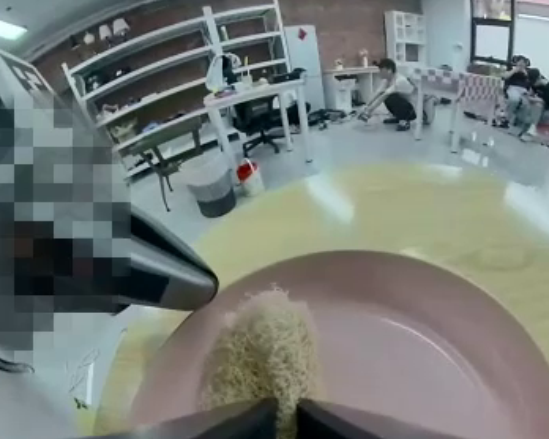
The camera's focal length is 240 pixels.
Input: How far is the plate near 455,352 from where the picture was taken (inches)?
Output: approximately 4.9 inches
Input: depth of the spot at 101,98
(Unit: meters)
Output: approximately 3.377 meters
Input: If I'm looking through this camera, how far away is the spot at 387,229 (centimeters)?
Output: approximately 23.7 centimeters
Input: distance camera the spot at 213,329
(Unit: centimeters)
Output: approximately 18.9 centimeters
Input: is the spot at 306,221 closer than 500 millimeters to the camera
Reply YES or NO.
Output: YES
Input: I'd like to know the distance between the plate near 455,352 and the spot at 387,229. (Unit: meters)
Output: approximately 0.140 meters
